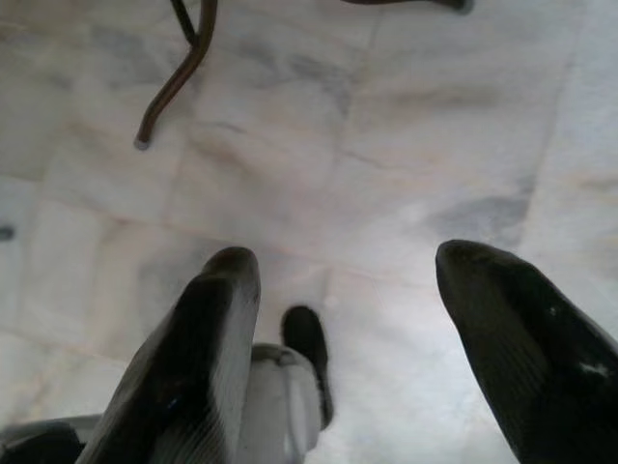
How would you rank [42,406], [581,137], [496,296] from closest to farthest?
1. [496,296]
2. [581,137]
3. [42,406]

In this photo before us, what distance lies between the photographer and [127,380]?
6.0 centimetres

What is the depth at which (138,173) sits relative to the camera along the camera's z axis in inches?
30.87

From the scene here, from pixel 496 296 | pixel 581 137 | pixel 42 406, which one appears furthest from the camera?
pixel 42 406

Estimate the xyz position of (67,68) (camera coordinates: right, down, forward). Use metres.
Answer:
(-0.532, -0.357, 0.853)

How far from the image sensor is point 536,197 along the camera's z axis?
61.8cm

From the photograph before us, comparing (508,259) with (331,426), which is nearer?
(508,259)

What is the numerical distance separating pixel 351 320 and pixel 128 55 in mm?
724

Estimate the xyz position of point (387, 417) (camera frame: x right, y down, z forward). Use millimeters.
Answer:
(129, 301, 622)

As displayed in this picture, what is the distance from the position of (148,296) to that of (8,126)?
53.4 centimetres

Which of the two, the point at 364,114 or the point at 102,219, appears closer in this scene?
the point at 364,114

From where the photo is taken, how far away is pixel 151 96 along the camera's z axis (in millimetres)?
809

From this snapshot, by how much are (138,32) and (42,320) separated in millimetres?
629

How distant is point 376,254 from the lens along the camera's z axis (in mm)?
647

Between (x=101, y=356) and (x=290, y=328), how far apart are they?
361mm

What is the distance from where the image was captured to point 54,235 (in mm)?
803

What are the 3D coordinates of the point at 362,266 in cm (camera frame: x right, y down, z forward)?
(9.2, 6.1, 64.9)

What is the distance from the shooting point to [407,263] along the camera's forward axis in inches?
25.12

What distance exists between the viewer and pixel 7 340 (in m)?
0.757

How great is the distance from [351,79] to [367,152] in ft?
0.450

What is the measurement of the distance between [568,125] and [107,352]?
2.905 ft

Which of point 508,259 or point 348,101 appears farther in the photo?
point 348,101

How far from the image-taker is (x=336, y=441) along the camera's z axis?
2.067ft
